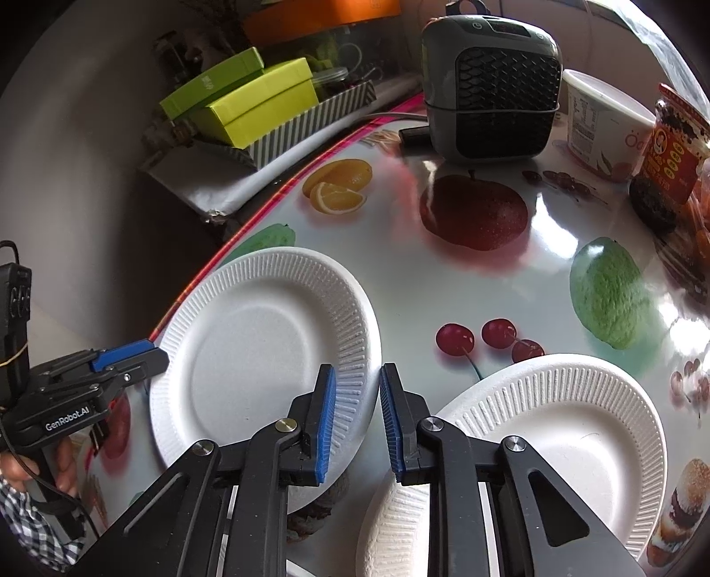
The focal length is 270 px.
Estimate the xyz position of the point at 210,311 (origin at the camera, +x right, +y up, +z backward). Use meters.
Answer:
(-0.107, -0.007, -0.184)

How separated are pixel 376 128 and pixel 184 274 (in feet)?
3.197

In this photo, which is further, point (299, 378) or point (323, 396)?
point (299, 378)

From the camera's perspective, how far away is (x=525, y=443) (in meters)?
0.062

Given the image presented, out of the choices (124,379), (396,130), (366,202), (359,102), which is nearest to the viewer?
(124,379)

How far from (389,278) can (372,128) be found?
0.215 m

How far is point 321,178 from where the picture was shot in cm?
23.7

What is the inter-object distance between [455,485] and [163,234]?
1.079m

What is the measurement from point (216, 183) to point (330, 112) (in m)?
0.186

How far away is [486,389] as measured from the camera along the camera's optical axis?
4.09 inches

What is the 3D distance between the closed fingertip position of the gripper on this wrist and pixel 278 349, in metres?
0.054

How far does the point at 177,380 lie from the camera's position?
0.531 ft

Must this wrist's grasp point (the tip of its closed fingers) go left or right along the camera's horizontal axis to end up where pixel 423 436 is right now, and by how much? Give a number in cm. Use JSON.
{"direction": "right", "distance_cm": 2.0}

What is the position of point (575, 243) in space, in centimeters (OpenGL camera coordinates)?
(15.6, 4.1, -14.3)

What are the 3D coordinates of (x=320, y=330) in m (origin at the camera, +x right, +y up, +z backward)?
(-0.019, -0.016, -0.152)

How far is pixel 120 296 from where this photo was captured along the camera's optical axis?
2.417ft

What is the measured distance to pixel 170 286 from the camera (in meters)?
0.904

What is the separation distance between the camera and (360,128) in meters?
0.281

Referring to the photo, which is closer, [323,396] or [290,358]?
[323,396]

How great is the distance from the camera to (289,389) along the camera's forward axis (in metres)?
0.143

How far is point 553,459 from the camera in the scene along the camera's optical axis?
0.091m

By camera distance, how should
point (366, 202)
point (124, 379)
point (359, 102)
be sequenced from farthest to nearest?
point (359, 102) → point (366, 202) → point (124, 379)

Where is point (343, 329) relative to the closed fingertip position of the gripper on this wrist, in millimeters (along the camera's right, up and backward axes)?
(-7, 22, -12)

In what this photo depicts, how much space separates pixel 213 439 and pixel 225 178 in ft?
1.071

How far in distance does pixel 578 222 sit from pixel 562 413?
144mm

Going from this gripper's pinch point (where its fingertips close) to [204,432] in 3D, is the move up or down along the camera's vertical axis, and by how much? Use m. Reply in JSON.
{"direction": "down", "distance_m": 0.047}

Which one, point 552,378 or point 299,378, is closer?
point 552,378
